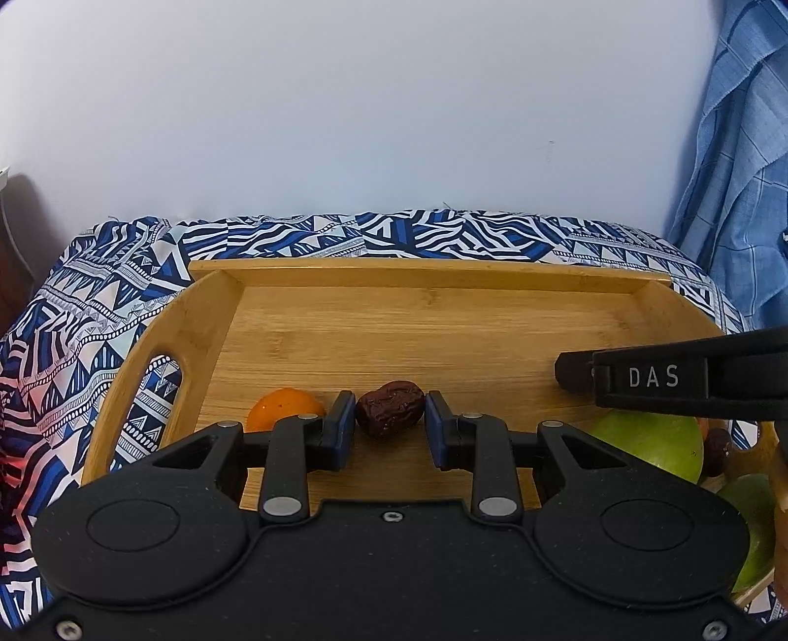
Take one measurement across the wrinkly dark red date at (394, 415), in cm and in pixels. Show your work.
Physical span ~ 2.2 cm
Edges: (380, 387), (402, 431)
Apparent span = sqrt((402 - 380)**2 + (431 - 387)**2) = 49 px
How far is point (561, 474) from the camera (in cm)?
6.9
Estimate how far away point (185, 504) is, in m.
0.054
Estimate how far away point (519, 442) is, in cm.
9.3
